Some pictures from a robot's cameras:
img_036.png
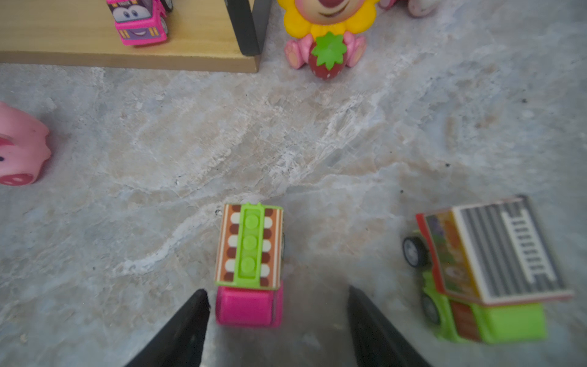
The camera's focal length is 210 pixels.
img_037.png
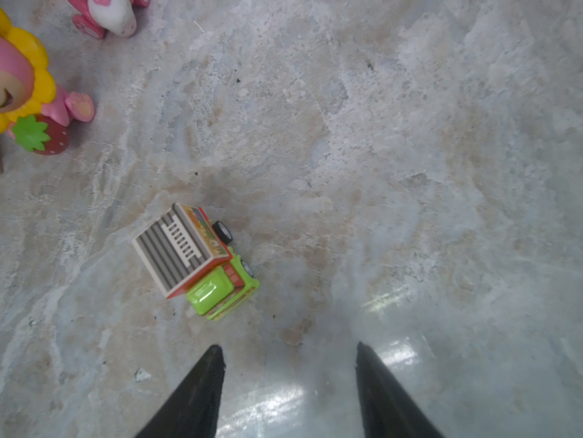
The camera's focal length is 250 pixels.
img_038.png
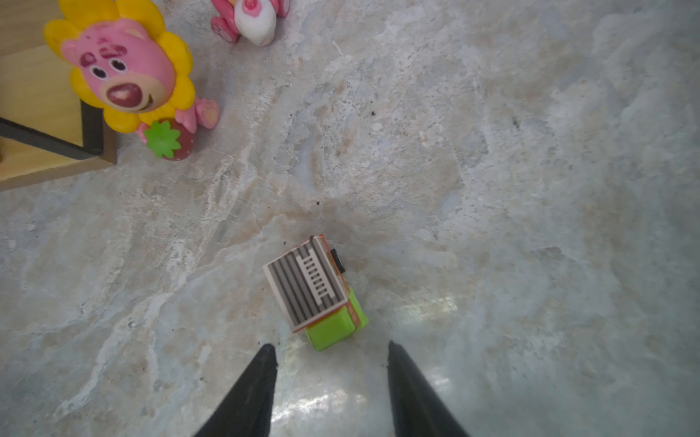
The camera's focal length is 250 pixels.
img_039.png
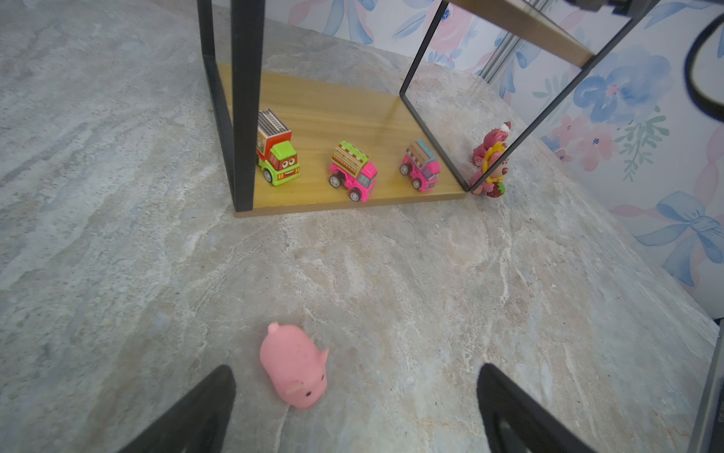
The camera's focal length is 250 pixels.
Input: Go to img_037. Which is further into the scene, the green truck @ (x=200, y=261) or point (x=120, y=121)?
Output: Point (x=120, y=121)
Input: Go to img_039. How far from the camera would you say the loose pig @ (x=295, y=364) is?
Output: 14.6 cm
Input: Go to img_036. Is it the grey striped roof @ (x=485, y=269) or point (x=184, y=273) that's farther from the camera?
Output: Point (x=184, y=273)
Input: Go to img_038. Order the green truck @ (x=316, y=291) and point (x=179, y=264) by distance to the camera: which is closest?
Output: The green truck @ (x=316, y=291)
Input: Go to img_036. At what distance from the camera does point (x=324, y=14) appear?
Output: 10.3 cm
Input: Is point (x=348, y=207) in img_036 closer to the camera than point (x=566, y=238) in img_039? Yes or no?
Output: Yes
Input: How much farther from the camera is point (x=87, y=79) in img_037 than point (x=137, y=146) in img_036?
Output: 2.1 cm
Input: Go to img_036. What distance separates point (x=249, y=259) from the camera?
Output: 7.6 cm
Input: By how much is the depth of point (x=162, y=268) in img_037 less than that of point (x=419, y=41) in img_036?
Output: 2.7 cm
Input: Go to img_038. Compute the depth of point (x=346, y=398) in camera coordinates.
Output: 12.9 cm
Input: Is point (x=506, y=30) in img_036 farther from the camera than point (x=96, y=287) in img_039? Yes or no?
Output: No
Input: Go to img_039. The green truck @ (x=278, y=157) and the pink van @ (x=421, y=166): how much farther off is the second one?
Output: 8.1 cm
